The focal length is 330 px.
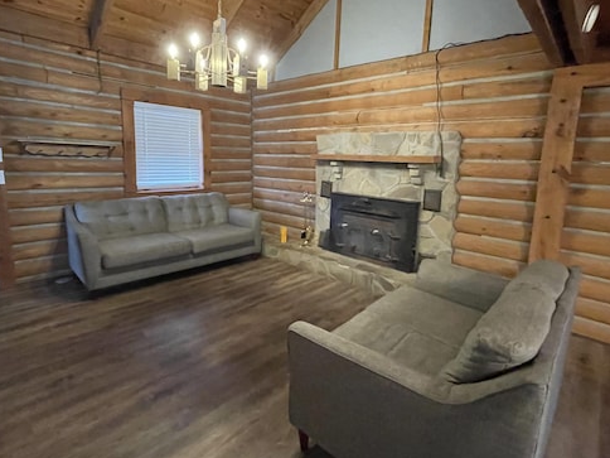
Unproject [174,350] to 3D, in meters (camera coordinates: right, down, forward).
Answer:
(-0.95, 0.87, 2.52)

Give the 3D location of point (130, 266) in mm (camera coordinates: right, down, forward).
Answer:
(-1782, 365, 3446)

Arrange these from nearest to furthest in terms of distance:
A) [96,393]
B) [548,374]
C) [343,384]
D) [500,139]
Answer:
1. [548,374]
2. [343,384]
3. [96,393]
4. [500,139]

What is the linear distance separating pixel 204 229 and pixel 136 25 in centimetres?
254

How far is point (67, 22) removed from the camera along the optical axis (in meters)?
3.39

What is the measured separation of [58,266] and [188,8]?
132 inches

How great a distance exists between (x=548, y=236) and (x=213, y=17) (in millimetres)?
4447

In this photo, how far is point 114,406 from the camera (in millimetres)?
1994

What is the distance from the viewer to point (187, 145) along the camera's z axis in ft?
15.4

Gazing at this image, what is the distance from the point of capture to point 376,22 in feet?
11.7

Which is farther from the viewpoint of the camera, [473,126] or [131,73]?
[131,73]

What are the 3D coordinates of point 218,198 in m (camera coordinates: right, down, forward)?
(-1.24, -0.46, 4.75)

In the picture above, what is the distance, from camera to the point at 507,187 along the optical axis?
9.69 feet

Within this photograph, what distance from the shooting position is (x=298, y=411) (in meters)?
1.63

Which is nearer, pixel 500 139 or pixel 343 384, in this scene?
pixel 343 384

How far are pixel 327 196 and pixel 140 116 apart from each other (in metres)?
2.63

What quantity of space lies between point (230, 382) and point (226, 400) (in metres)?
0.15

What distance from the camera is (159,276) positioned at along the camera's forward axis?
12.6 ft

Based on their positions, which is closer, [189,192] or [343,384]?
[343,384]

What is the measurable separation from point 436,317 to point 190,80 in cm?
426

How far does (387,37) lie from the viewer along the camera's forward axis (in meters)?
3.51

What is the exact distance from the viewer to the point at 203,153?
191 inches

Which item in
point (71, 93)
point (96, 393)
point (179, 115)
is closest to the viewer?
point (96, 393)
